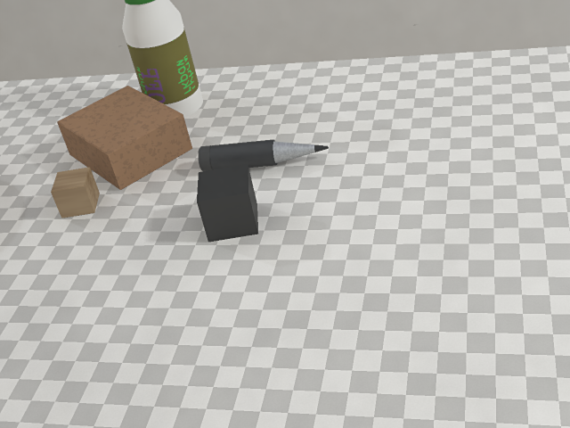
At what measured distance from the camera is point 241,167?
51.4cm

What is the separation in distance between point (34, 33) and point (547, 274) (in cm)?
76.7

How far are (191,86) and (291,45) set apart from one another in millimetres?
337

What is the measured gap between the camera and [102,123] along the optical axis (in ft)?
1.942

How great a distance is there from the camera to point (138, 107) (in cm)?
60.2

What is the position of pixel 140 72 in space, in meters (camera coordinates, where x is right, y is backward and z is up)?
(-0.111, -0.623, 0.108)

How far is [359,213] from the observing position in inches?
20.02

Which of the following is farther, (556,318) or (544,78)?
(544,78)

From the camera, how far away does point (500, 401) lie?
0.379 metres

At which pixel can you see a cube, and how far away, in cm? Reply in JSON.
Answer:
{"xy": [227, 202], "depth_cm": 49.4}

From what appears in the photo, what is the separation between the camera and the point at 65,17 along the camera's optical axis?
98.2cm

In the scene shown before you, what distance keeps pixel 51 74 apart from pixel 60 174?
1.709 feet

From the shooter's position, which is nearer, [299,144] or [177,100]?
[299,144]

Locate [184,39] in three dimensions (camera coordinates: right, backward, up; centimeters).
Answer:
(-7.6, -62.0, 13.3)

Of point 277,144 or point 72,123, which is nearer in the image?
point 277,144

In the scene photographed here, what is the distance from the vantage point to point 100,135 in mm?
579

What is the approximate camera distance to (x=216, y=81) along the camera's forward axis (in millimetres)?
682

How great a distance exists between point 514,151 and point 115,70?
0.619m
